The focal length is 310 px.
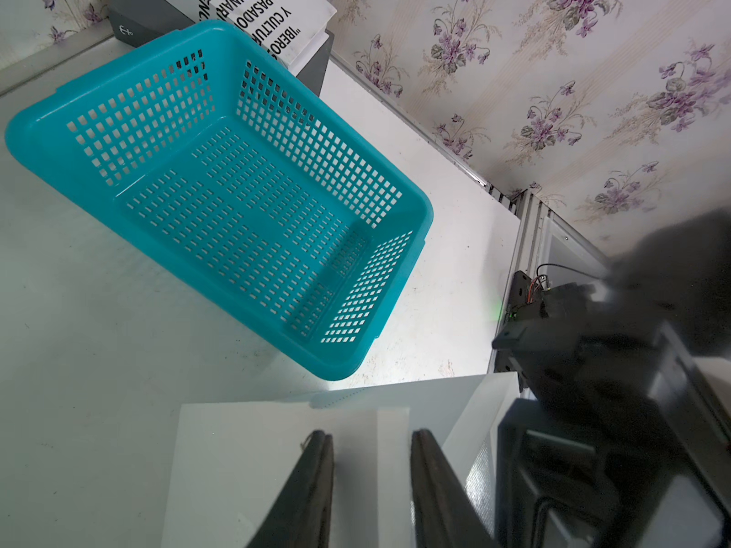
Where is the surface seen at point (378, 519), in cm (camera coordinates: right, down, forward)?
(0.4, 6.2, 8.3)

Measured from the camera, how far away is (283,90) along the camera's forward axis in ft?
1.29

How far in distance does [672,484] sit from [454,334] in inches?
16.52

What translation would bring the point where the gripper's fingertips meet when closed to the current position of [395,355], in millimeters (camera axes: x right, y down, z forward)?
(41, 60, 348)

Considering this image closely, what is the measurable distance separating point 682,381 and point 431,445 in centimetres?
7.5

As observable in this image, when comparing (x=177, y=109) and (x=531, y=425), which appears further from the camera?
(x=177, y=109)

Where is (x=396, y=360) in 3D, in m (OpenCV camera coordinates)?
(0.046, 0.117, 0.442)

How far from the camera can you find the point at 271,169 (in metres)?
0.45

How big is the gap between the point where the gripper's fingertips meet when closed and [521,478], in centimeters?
6.9

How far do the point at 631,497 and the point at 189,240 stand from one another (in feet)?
1.38

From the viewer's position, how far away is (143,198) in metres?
0.37

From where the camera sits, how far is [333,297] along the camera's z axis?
430mm

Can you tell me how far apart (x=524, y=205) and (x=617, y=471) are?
691 millimetres

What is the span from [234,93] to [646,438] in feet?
1.66

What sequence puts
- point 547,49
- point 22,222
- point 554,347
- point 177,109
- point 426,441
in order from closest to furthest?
point 426,441 < point 554,347 < point 22,222 < point 177,109 < point 547,49

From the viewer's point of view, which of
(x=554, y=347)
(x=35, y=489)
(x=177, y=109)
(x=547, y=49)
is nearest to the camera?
(x=554, y=347)

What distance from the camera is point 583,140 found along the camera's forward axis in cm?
59.0

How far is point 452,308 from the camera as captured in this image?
51.1 cm

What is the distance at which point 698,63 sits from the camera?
0.45 metres

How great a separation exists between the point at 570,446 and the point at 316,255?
368mm

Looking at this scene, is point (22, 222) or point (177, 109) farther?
point (177, 109)

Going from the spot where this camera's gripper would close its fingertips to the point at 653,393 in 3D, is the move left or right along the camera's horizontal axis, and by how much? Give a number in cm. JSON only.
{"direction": "right", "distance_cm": 7.5}

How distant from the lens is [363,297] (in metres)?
0.38

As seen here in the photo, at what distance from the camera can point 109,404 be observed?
0.31 metres

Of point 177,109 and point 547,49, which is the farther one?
point 547,49

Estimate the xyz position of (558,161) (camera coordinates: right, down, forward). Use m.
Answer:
(0.410, -0.224, 0.638)

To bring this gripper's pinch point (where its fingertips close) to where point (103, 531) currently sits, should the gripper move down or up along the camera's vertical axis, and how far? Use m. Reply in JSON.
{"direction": "down", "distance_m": 0.162}
